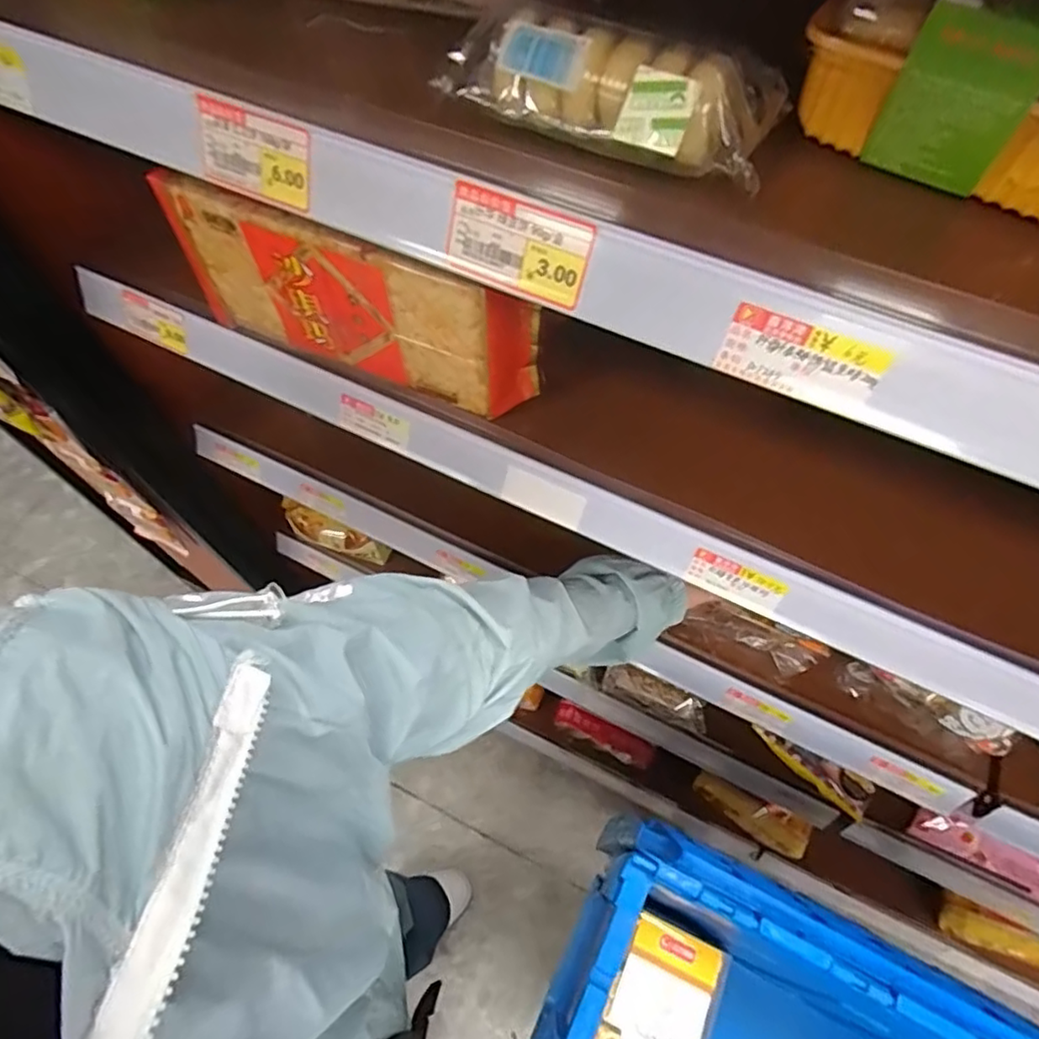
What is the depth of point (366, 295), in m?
0.415
